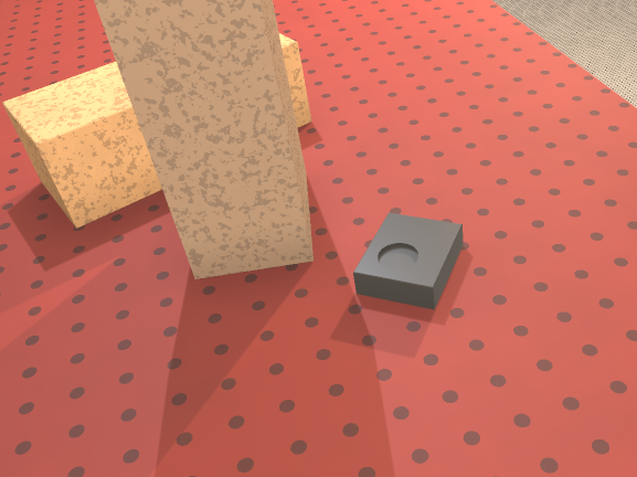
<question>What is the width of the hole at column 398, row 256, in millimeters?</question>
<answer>About 26 millimetres.</answer>
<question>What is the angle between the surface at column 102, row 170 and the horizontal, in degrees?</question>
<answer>About 90 degrees.</answer>
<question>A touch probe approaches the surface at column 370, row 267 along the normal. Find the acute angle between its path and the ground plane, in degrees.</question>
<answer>About 90 degrees.</answer>
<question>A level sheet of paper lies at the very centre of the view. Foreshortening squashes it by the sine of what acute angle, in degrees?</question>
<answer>About 38 degrees.</answer>
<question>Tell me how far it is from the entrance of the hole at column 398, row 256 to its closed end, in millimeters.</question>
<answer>About 3 millimetres.</answer>
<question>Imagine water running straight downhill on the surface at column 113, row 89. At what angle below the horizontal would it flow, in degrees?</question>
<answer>About 0 degrees.</answer>
